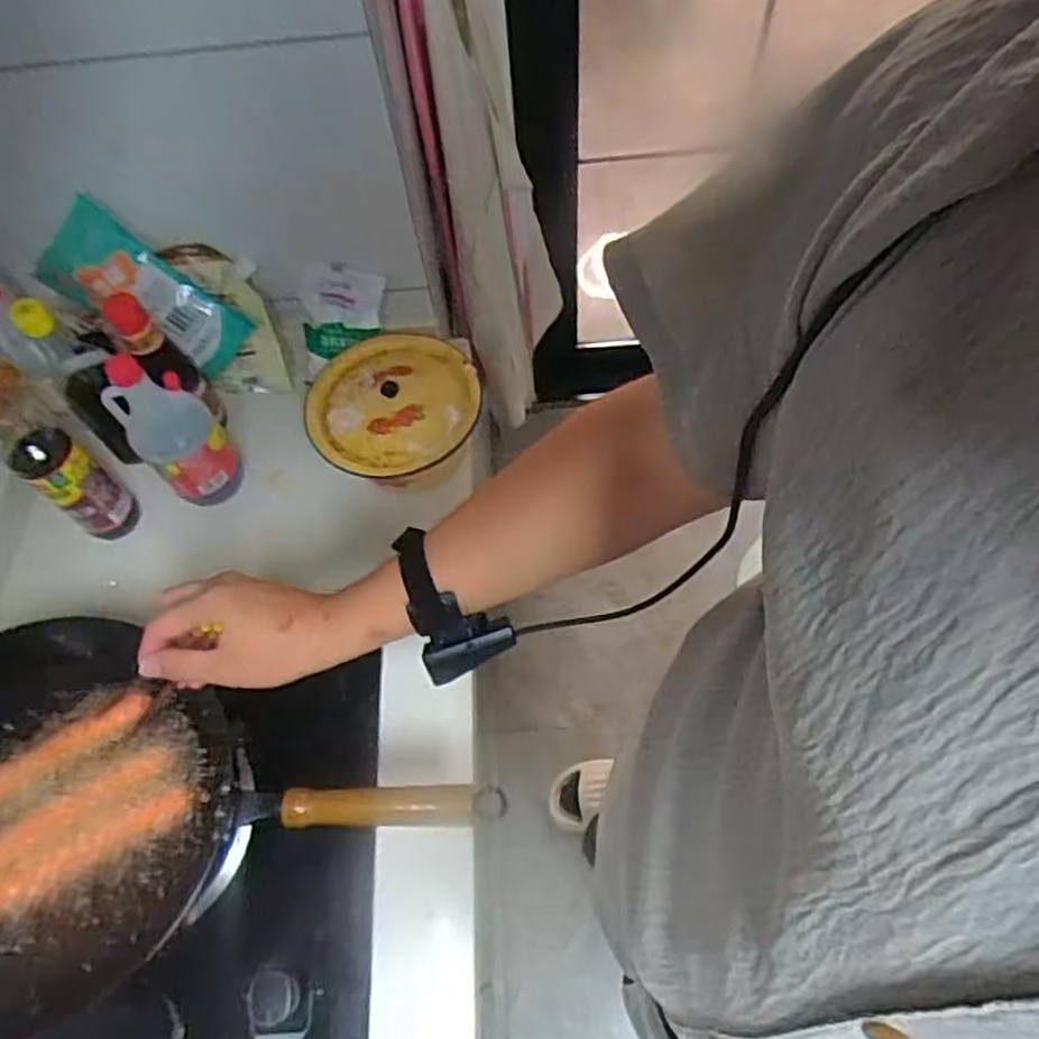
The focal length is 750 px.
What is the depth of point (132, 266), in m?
0.904
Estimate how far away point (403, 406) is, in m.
0.902
